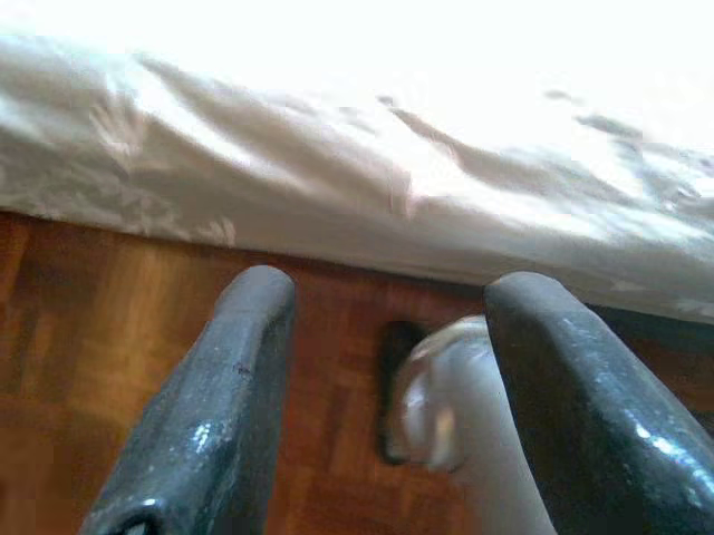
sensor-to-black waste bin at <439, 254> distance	not in this picture
pixel <346, 285> depth value	26.6 inches
the cream bedsheet at <335, 167>/pixel <343, 331> closer to camera	the cream bedsheet at <335, 167>
